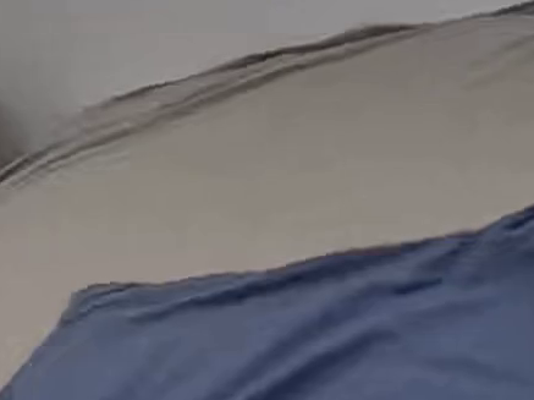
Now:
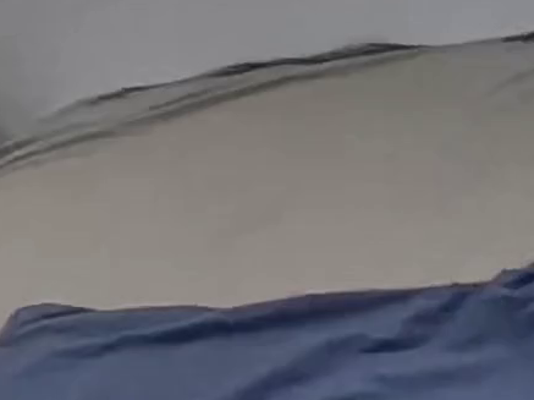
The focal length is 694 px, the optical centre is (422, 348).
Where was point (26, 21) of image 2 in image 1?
[40, 32]
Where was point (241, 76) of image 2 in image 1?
[251, 67]
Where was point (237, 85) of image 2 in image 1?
[248, 75]
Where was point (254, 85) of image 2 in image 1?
[265, 74]
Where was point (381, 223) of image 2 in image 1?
[393, 188]
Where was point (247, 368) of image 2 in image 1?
[288, 318]
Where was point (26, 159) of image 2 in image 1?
[51, 165]
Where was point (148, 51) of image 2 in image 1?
[160, 51]
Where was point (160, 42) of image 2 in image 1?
[171, 41]
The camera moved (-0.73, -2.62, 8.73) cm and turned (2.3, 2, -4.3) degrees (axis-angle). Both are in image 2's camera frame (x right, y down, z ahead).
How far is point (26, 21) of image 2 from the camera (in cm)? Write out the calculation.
Match in image 1: (40, 32)
Lens distortion: too large to triangulate
Depth by eye: about 127.8 cm
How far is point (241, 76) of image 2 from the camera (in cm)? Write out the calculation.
Match in image 1: (251, 67)
Lens distortion: too large to triangulate
Depth by eye: about 121.6 cm
